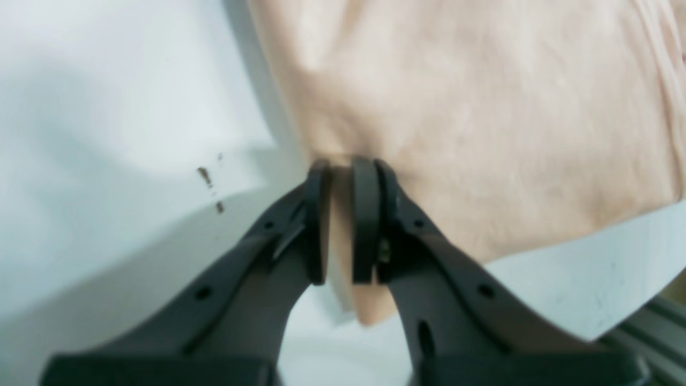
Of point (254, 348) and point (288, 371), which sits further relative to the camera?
point (288, 371)

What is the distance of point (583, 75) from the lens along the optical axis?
14.3cm

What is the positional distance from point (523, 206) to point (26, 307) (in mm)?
257

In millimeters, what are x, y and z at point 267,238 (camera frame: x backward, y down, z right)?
(-80, 12, -22)

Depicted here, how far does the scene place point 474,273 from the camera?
0.07 meters

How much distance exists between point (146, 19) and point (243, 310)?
0.14 m

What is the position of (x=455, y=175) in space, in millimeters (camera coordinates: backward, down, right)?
(-135, -10, 49)

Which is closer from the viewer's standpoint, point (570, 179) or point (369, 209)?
point (369, 209)

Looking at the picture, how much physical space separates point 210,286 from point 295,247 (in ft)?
0.09

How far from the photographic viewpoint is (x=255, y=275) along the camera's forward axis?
0.07 m

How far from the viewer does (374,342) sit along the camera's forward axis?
160 millimetres

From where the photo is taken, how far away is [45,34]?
0.425 feet

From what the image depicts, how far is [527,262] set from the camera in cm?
16.1

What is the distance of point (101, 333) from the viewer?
15.0 cm

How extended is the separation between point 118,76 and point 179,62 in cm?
2.9

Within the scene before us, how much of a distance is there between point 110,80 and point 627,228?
28.6cm

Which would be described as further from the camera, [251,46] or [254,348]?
[251,46]

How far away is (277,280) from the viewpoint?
0.08 meters

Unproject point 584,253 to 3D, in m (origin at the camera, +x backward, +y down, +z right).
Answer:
(-0.165, 0.033, 0.135)

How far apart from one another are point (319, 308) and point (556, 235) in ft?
0.43

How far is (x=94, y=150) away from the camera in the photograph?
0.450ft
